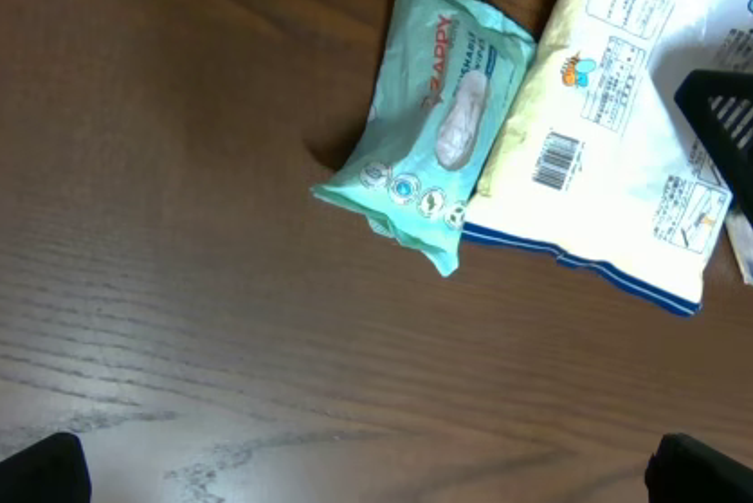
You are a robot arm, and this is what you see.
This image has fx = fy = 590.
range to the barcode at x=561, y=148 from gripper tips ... 21.3 cm
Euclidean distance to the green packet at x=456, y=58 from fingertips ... 20.0 cm
